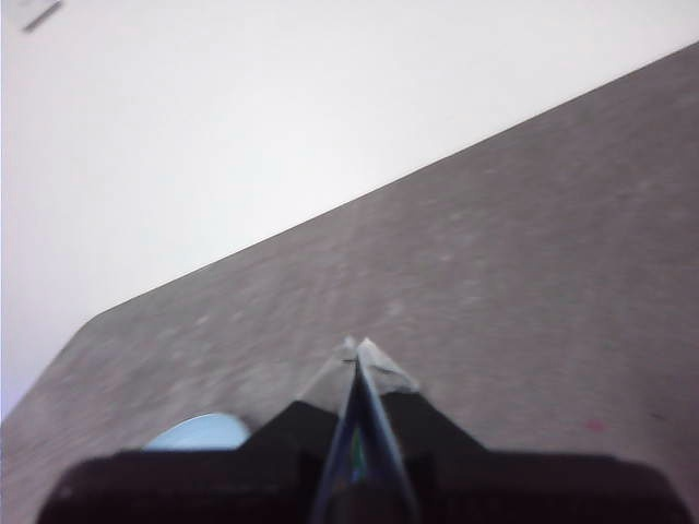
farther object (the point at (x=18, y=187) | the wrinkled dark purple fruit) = not visible
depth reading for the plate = 20 in
